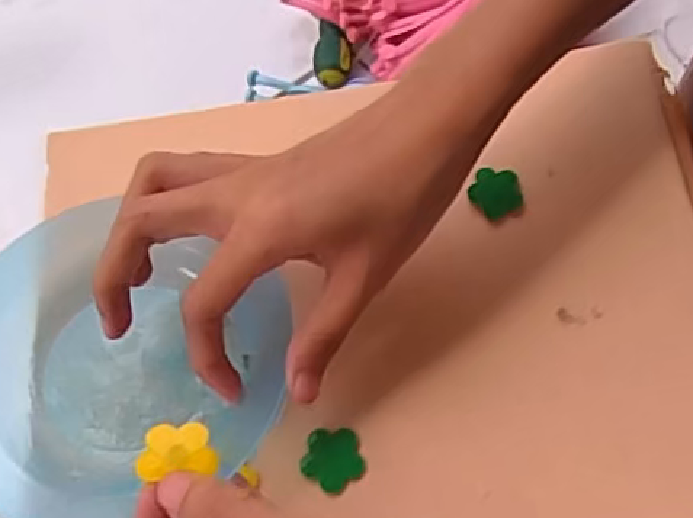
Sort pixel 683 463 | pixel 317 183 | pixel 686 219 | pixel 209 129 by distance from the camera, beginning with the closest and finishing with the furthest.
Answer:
pixel 317 183 < pixel 683 463 < pixel 686 219 < pixel 209 129

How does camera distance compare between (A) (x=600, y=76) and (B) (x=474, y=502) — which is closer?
(B) (x=474, y=502)

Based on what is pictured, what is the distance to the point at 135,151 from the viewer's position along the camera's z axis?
37.1 cm

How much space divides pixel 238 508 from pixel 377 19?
0.459 metres

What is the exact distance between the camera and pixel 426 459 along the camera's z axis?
315mm

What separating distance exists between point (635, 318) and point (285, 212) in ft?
0.495

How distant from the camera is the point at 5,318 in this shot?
32.1cm

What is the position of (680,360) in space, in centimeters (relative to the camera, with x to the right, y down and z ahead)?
(13.0, 4.0, 31.7)

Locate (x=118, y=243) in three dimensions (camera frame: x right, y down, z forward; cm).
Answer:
(-7.9, -0.6, 28.8)

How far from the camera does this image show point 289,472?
0.317 meters

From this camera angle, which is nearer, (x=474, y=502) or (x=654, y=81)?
(x=474, y=502)

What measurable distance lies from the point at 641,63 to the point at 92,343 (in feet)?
0.867

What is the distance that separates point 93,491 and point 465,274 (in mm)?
163

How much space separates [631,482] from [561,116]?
6.06 inches

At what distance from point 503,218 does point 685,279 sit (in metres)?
0.077

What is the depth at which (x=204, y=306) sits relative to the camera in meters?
0.285

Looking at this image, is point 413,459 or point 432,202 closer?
point 432,202

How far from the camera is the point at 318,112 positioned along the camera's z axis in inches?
14.53

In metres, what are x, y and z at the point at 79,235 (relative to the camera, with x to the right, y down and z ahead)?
(-0.107, -0.010, 0.335)

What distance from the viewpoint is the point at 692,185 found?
0.340m

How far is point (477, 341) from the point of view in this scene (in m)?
0.329

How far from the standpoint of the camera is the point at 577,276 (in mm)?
334

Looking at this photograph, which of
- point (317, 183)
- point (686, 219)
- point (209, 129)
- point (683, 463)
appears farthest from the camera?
point (209, 129)
